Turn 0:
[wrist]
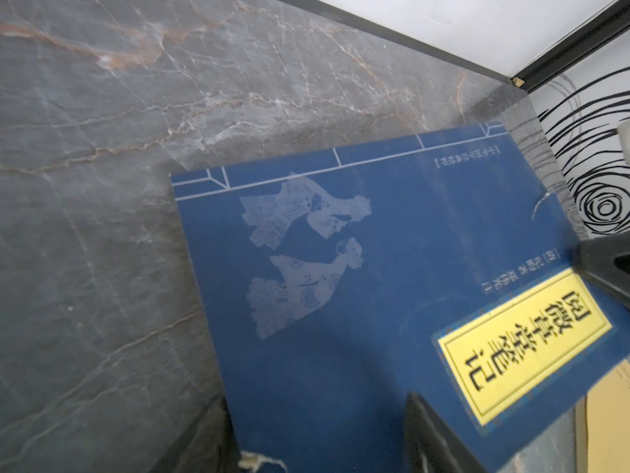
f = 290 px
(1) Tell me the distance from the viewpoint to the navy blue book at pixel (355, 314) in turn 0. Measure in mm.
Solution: 107 millimetres.
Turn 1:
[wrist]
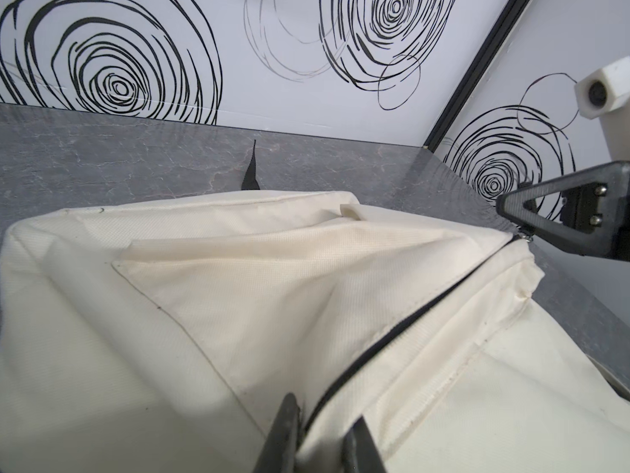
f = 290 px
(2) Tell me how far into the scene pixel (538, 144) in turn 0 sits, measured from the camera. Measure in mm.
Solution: 374 millimetres.
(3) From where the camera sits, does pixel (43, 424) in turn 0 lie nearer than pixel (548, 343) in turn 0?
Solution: Yep.
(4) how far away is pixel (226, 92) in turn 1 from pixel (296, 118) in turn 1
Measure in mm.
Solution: 150 millimetres.
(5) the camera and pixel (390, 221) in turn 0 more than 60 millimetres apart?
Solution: Yep.
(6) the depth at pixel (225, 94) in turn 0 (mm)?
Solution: 136 millimetres.
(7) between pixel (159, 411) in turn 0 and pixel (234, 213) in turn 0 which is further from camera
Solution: Pixel (234, 213) in turn 0.
